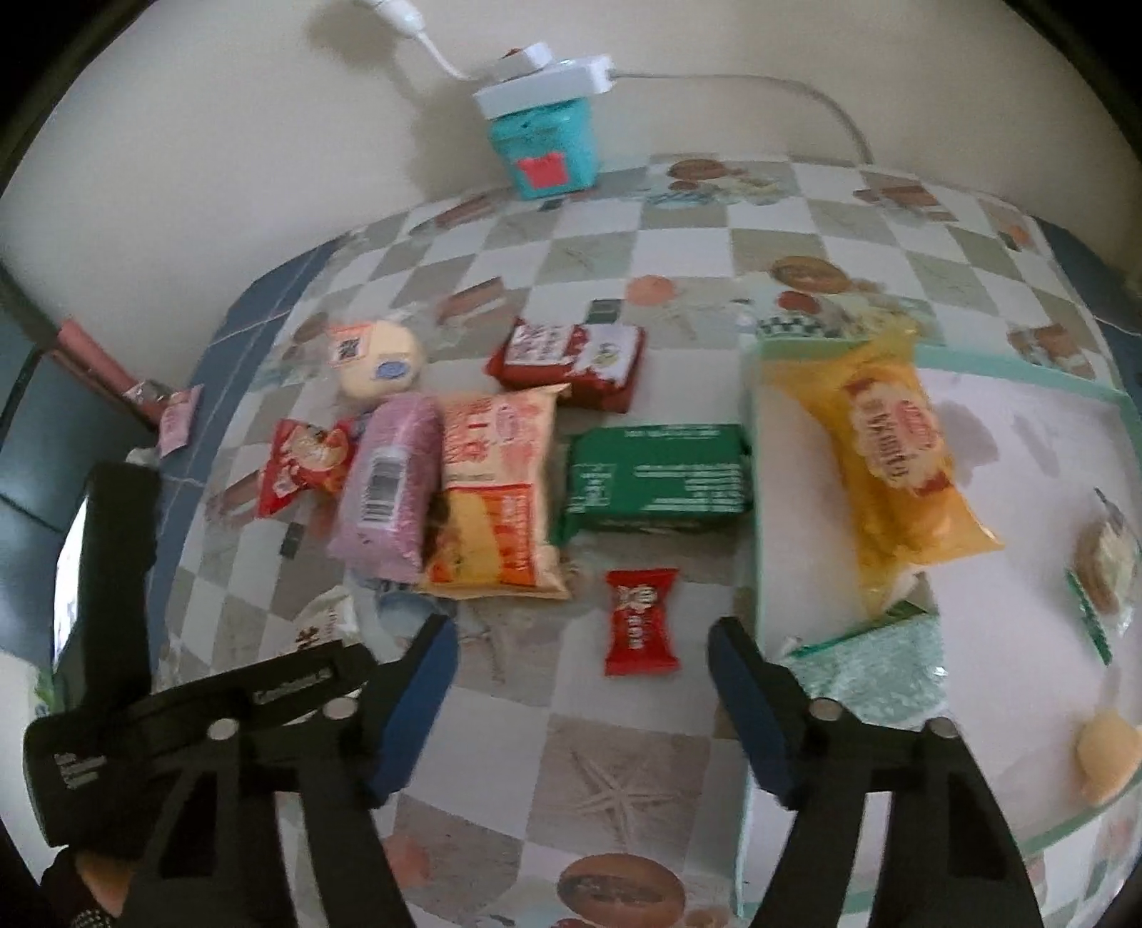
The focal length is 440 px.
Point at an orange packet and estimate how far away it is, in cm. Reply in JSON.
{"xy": [493, 549], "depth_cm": 17.1}
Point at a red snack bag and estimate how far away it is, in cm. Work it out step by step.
Location: (640, 636)
Endpoints: (640, 571), (642, 673)
Apparent size = √((642 - 640)² + (673 - 571)²) = 102 px
Real size ≈ 4.0 cm
Distance = focal length · real size / apparent size = 440 · 4.0 / 102 = 17.3 cm
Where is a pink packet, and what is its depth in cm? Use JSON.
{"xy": [394, 475], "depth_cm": 19.4}
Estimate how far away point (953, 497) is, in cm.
10.9
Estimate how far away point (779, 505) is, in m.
0.171
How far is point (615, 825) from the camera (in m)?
0.140
